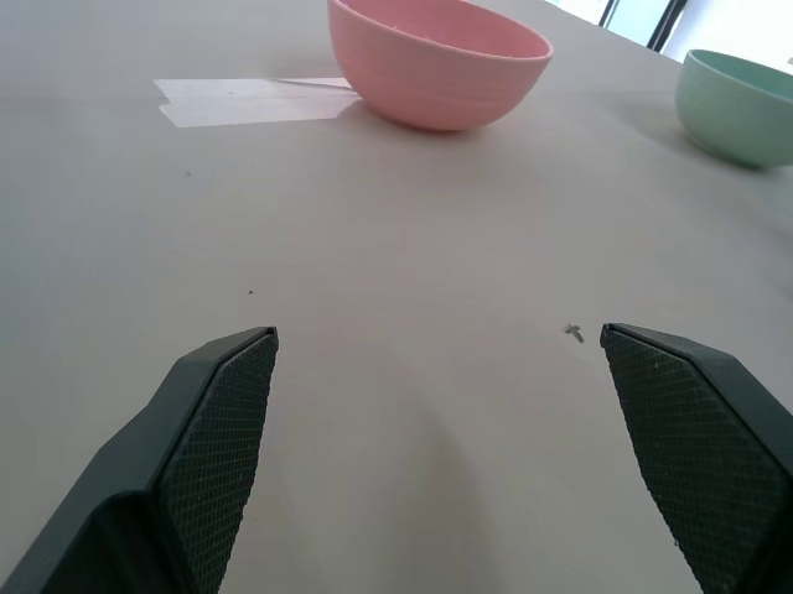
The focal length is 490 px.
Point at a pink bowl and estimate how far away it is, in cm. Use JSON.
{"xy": [439, 60], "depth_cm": 24.7}
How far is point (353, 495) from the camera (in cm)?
11.9
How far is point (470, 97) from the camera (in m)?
0.27
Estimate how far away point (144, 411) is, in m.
0.07
